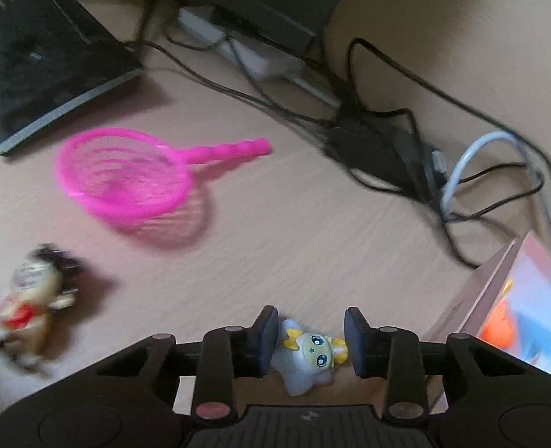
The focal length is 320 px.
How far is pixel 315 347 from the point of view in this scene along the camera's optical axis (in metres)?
0.14

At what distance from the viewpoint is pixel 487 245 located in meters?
0.27

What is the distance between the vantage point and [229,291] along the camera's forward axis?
17.9cm

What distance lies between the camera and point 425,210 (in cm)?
27.3

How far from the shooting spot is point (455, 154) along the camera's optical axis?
0.28 m

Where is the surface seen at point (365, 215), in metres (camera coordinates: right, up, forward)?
(0.069, 0.007, 0.246)

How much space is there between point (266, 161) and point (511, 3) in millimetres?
260

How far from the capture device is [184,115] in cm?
26.0

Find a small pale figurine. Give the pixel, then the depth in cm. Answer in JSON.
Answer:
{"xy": [310, 355], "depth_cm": 13.8}

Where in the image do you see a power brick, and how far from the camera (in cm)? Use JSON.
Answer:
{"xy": [376, 146], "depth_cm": 25.5}

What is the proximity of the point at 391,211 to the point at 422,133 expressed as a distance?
0.11m

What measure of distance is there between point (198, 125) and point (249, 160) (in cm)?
5.6

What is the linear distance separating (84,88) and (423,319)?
0.986 feet

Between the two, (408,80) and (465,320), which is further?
(408,80)

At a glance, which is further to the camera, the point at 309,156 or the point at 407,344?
the point at 309,156

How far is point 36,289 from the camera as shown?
120mm

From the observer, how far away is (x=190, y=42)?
0.34 metres

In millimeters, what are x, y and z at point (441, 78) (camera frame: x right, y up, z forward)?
(153, 140, 261)

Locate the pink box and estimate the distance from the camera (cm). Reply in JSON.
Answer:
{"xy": [538, 326], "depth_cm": 17.8}

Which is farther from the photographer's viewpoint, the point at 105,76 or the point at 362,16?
the point at 362,16
